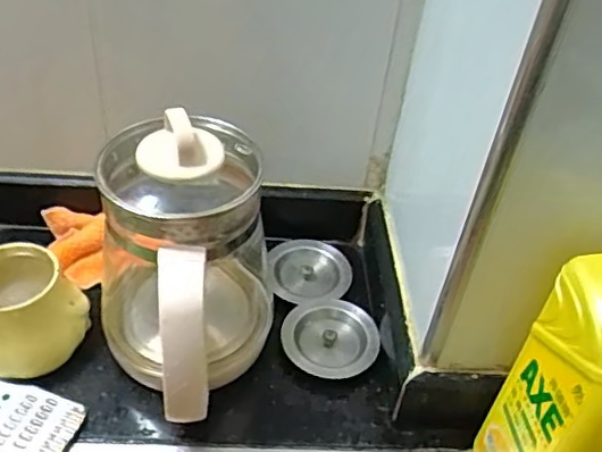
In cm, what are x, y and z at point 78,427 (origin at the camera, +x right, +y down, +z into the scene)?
(-16.8, 15.3, 48.8)

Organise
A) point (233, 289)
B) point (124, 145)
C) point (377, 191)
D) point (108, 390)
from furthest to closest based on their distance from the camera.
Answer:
point (377, 191) > point (233, 289) > point (108, 390) > point (124, 145)

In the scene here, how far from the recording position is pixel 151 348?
0.52m

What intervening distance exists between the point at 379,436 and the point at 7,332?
29.6 cm

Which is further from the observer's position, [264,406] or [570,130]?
[264,406]

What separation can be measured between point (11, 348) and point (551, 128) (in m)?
0.42

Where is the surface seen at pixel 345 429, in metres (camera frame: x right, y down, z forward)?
(0.036, 0.163, 0.513)

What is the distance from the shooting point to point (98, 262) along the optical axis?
23.88 inches

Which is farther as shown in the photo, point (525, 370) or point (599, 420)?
point (525, 370)

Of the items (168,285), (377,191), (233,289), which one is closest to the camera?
(168,285)

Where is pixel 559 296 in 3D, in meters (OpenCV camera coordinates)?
(0.151, 0.041, 0.376)

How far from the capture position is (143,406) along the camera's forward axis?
20.31 inches

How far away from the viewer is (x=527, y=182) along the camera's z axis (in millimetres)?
471

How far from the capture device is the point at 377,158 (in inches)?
24.33

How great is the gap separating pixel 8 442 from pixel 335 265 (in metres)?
0.32

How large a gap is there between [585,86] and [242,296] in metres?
0.33

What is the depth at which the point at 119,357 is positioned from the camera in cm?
51.6

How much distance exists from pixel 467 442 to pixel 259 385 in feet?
0.57

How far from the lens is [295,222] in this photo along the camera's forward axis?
65.8 cm

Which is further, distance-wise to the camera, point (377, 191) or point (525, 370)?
point (377, 191)

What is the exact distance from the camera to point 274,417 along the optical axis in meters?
0.52

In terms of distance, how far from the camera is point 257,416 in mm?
519

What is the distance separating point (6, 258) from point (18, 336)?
2.79 inches
